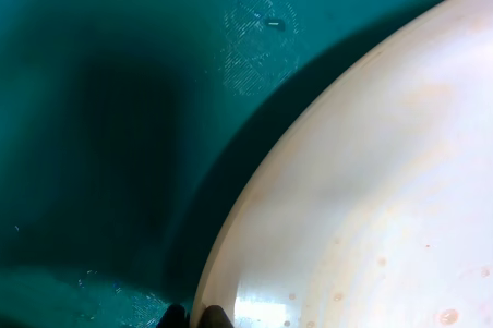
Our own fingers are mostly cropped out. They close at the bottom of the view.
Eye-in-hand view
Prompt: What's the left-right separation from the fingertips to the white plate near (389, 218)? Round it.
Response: 6 cm to the right.

